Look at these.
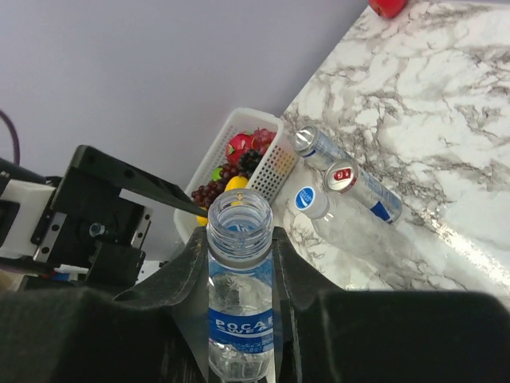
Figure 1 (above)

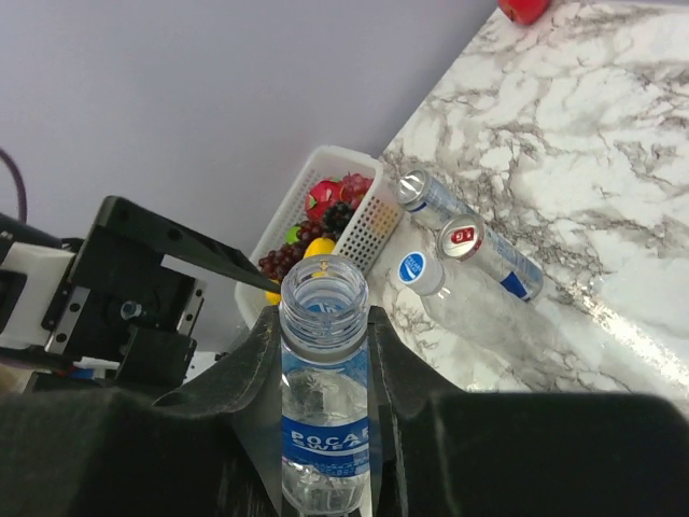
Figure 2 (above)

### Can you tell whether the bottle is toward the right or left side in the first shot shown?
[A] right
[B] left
[A]

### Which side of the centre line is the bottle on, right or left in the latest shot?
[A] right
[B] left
[A]

